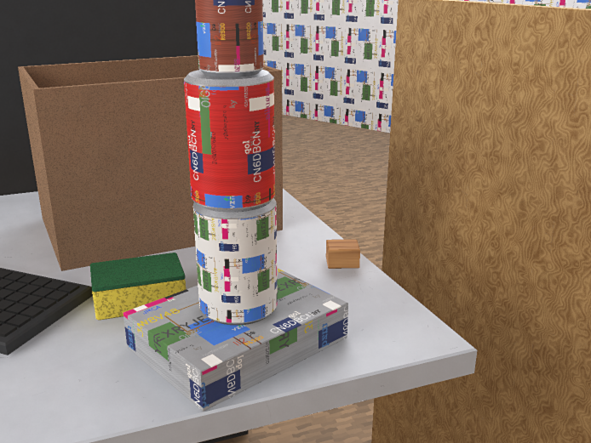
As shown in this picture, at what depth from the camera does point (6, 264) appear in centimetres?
78.8

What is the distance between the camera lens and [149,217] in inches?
31.42

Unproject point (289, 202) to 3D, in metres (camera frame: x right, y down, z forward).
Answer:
(-0.010, -0.029, 1.000)

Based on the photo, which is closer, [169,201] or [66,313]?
[66,313]

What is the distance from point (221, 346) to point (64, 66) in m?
0.529

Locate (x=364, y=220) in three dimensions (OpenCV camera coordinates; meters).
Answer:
(0.319, -0.004, 2.973)

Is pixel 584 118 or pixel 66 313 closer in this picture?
pixel 66 313

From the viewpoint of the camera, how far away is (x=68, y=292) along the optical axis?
2.248 ft

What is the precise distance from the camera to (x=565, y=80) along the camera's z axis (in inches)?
33.10

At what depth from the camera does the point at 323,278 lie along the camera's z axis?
75.4 cm

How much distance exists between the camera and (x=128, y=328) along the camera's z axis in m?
0.597

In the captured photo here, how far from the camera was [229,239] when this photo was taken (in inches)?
21.24

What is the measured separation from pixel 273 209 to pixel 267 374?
0.484 feet

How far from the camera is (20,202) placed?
0.999m

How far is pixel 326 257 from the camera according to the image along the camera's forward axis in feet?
2.614

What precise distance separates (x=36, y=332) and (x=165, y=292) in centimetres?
13.4

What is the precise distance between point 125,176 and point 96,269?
0.444 feet

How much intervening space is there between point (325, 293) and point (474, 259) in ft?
1.700

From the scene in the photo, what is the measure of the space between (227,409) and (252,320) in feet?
0.272

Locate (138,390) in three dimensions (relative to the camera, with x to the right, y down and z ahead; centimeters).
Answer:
(-13.7, 14.8, 54.9)
